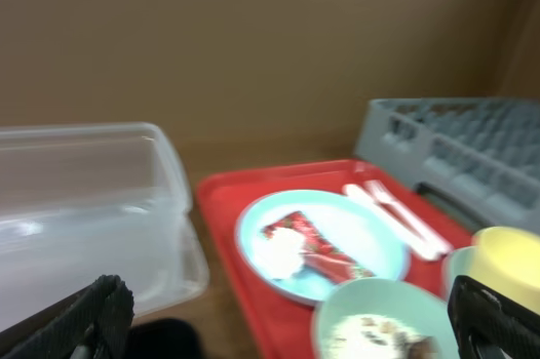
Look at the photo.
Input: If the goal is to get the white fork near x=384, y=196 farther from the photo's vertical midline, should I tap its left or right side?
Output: Left.
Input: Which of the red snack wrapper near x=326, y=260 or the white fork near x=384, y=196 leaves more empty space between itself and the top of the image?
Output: The red snack wrapper.
